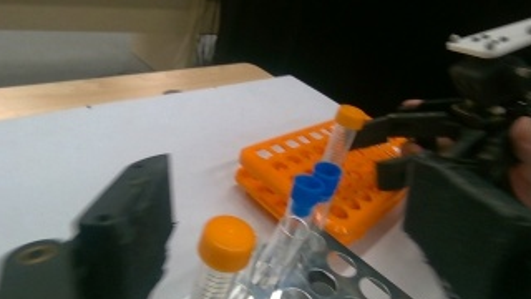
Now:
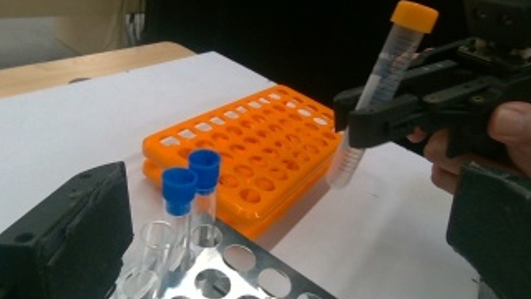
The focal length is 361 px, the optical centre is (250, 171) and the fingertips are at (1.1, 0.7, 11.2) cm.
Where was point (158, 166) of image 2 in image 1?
[252, 175]
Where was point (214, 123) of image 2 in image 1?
[301, 142]
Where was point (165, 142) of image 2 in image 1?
[259, 153]
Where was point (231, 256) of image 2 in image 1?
[334, 262]
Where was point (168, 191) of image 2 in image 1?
[298, 194]
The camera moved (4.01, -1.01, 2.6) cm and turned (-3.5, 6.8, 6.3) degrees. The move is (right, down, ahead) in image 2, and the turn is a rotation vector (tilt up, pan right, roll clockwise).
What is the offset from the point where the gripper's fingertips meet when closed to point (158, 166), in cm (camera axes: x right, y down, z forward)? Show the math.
Match in image 1: (252, 175)
Lens distortion: small
With the camera's turn undone = (252, 175) rotated by (3.5, -6.8, -6.3) degrees = (208, 155)
Parallax in x = 208 - 158 = 50 px
Pixels from centre = 208 - 250 = -42 px
Depth = (focal length * move right - pixels from centre * move ahead) / parallax = (361 * 4.01 - (-42) * 2.6) / 50 = (1447.61 - (-109.2)) / 50 = 1556.81 / 50 = 31.1 cm
Right of the camera = (x - centre x) * depth / focal length = (158 - 250) * 31.1 / 361 = -7.9 cm
Down from the camera = (y - centre y) * depth / focal length = (166 - 171) * 31.1 / 361 = -0.4 cm
From the fingertips = (right, down, depth) - fingertips = (-7.9, -0.4, 31.1) - (1.1, 0.7, 11.2) = (-9.0, -1.1, 19.9) cm
Would closing now pinch that exact spot? no
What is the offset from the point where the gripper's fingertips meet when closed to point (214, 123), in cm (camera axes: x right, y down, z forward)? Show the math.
Match in image 1: (301, 142)
Lens distortion: small
With the camera's turn undone = (301, 142) rotated by (3.5, -6.8, -6.3) degrees = (253, 117)
Parallax in x = 253 - 214 = 39 px
Pixels from centre = 253 - 250 = 3 px
Depth = (focal length * move right - pixels from centre * move ahead) / parallax = (361 * 4.01 - 3 * 2.6) / 39 = (1447.61 - 7.8) / 39 = 1439.81 / 39 = 36.9 cm
Right of the camera = (x - centre x) * depth / focal length = (214 - 250) * 36.9 / 361 = -3.7 cm
Down from the camera = (y - centre y) * depth / focal length = (123 - 171) * 36.9 / 361 = -4.9 cm
From the fingertips = (right, down, depth) - fingertips = (-3.7, -4.9, 36.9) - (1.1, 0.7, 11.2) = (-4.8, -5.6, 25.7) cm
Would closing now pinch that exact spot? no
